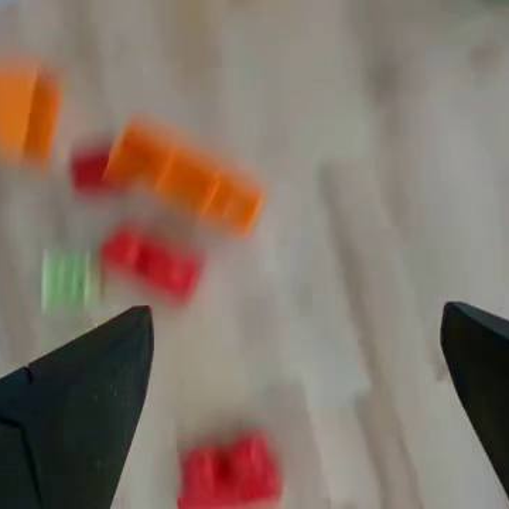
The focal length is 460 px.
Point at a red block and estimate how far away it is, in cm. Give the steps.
Pixel: (231, 475)
Opposite edges: (182, 478), (276, 466)
Apparent size = sqrt((276 - 182)**2 + (478 - 466)**2) = 95 px
Actual size ~ 5.9 cm
Distance from the camera = focal length * actual size / apparent size = 460 * 5.9 / 95 = 28.6 cm
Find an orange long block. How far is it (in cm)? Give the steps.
Pixel: (156, 161)
Opposite edges: (115, 145), (260, 205)
Apparent size = sqrt((260 - 115)**2 + (205 - 145)**2) = 157 px
Actual size ~ 9.5 cm
Distance from the camera = focal length * actual size / apparent size = 460 * 9.5 / 157 = 27.8 cm
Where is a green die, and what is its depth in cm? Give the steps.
Pixel: (71, 282)
Opposite edges: (43, 281), (99, 281)
Apparent size = 99 - 43 = 56 px
Actual size ~ 3.6 cm
Distance from the camera = focal length * actual size / apparent size = 460 * 3.6 / 56 = 29.6 cm
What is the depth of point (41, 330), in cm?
32.6
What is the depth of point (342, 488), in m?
0.300
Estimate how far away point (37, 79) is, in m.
0.305
